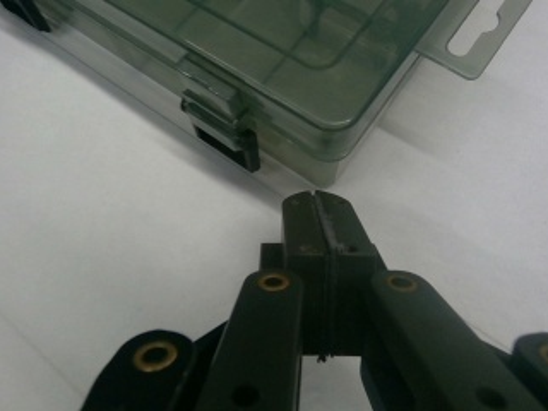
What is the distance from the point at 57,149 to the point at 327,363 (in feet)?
0.433

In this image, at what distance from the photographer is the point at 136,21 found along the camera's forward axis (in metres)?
0.109

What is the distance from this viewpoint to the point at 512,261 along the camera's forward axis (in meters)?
0.123

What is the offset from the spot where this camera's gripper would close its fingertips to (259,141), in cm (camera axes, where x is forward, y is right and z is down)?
(1.8, -1.5, -2.9)

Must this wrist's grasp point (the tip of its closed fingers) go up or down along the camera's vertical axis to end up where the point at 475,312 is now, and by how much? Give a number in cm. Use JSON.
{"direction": "down", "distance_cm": 2.8}

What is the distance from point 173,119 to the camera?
0.495ft

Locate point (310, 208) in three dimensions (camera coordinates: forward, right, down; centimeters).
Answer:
(9.8, 1.0, 0.1)

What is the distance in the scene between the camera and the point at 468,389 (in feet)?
0.154

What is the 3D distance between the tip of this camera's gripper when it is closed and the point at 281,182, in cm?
3.1

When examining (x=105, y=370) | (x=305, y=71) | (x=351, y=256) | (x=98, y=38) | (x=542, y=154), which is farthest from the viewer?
(x=98, y=38)

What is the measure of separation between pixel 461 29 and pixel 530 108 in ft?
0.161

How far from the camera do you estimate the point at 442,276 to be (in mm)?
123

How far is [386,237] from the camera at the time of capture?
0.129m

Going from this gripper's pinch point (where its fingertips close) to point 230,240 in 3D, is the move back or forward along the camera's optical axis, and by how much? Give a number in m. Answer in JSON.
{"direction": "forward", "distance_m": 0.021}

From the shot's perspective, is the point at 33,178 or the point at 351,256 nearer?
the point at 351,256

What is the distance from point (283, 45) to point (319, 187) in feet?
0.195

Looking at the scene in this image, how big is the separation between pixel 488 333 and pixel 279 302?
88mm

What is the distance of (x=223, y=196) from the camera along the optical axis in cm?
13.9

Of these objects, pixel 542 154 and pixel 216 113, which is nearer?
pixel 216 113

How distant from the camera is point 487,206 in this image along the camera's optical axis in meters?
0.129

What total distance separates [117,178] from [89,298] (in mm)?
46

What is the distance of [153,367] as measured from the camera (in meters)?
0.054

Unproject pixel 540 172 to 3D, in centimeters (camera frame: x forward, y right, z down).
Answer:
(13.1, 9.6, -1.2)

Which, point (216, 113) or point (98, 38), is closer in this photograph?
point (216, 113)

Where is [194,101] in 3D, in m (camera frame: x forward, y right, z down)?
(0.114, -0.024, -0.032)

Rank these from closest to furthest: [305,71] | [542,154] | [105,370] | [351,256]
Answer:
[105,370] → [351,256] → [305,71] → [542,154]

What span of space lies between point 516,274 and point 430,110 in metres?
0.066
